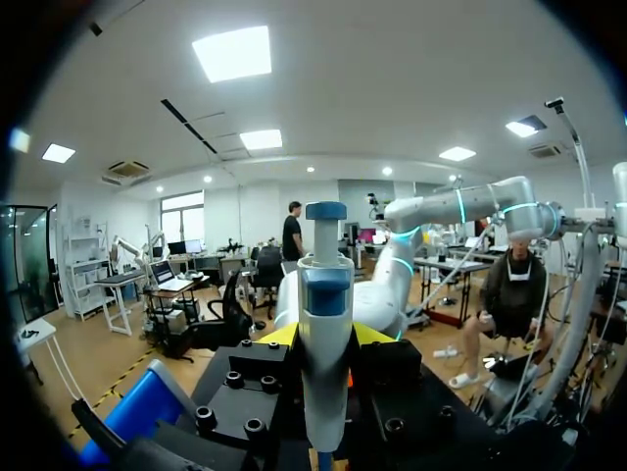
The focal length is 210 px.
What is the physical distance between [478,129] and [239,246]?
201.40 inches

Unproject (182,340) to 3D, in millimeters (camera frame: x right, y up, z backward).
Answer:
(-1640, -1107, -1820)

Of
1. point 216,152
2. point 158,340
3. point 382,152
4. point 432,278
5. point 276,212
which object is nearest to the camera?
point 158,340

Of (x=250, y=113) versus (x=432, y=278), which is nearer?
(x=250, y=113)

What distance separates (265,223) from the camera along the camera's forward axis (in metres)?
5.13

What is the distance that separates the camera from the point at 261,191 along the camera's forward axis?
508.4 cm

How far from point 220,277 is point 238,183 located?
2.38 meters

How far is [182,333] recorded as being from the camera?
1.92m

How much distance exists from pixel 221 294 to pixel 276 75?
3.66m

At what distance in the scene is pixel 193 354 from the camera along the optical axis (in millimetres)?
1654

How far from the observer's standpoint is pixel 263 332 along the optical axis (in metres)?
2.34

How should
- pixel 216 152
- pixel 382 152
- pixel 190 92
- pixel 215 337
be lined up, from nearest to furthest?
pixel 215 337, pixel 190 92, pixel 216 152, pixel 382 152

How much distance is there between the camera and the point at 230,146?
2877 millimetres

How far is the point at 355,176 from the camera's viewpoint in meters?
5.19

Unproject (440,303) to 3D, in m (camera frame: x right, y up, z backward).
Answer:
(1.806, -0.902, -2.786)

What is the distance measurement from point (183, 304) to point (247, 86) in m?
2.70

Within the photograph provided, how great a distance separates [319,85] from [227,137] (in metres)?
1.65

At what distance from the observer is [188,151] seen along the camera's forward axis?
8.628 feet

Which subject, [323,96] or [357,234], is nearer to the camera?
[323,96]

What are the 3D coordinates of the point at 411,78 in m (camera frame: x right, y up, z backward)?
(0.867, 1.651, -1.415)

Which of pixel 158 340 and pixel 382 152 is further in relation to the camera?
pixel 382 152

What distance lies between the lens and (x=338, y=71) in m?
1.42

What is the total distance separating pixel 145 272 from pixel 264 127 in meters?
2.48
